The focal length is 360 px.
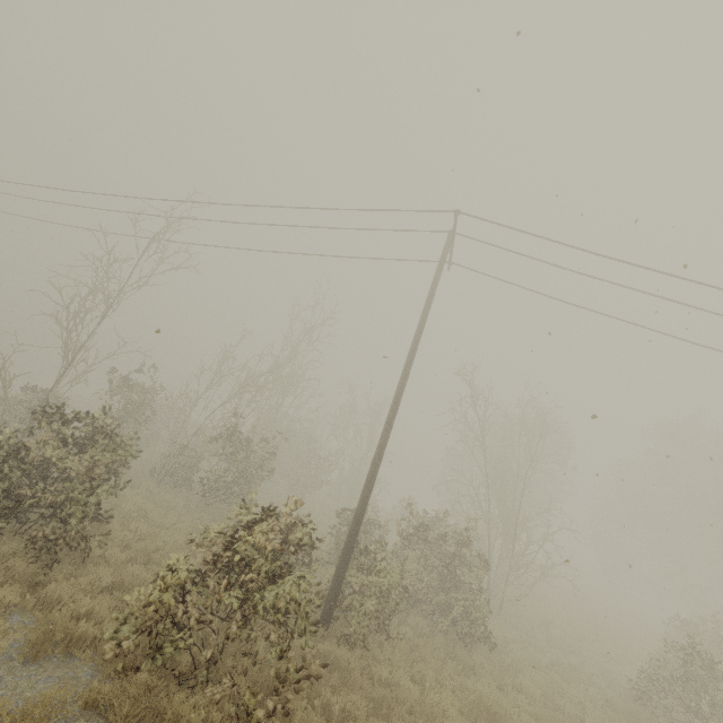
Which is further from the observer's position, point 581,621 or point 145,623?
point 581,621

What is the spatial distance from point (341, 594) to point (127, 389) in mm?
14715

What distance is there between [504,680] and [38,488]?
40.3 feet

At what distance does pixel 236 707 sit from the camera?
5719 mm

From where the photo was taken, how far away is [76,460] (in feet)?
26.6

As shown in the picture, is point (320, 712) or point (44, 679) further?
point (320, 712)

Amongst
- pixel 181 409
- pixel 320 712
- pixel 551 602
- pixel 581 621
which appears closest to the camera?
pixel 320 712

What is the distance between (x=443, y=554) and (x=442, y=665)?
2.87m

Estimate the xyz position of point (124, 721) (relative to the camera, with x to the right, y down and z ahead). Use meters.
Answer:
(-3.17, 4.82, 4.84)

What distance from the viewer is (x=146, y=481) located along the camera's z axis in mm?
16016

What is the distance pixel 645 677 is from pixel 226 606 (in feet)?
39.7

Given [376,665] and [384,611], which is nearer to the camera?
[376,665]

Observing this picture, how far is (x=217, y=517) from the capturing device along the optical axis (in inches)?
579

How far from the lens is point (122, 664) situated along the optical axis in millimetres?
5652

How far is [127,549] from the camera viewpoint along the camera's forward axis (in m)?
9.74

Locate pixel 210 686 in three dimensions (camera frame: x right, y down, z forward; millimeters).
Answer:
(-2402, 5173, 5758)

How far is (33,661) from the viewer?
5395 mm

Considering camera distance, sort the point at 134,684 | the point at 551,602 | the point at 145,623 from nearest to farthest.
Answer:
the point at 134,684, the point at 145,623, the point at 551,602

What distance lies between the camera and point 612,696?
1043cm

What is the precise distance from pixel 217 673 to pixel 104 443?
5.89 metres

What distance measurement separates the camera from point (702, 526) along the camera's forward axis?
25484mm

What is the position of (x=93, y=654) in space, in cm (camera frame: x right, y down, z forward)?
(-449, 491, 605)
